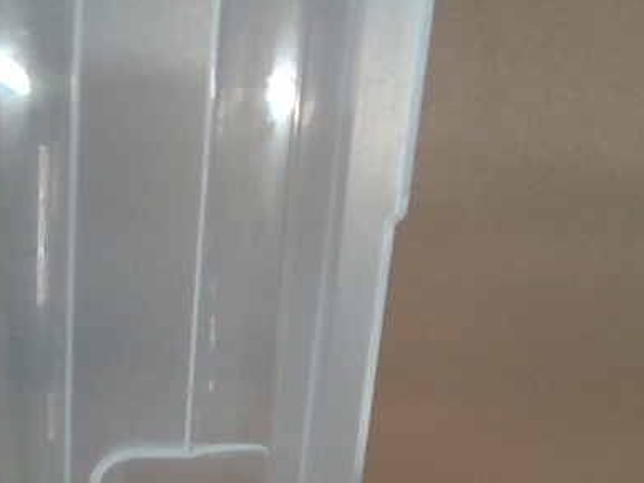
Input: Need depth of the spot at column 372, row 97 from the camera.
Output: 10.7 in.
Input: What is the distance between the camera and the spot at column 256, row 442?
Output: 12.3 in.
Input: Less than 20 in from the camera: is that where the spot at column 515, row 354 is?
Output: Yes.
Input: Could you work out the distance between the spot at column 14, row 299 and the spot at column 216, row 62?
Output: 5.4 in.
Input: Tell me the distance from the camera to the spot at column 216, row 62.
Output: 11.0 in.
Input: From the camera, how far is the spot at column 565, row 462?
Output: 14.6 in.
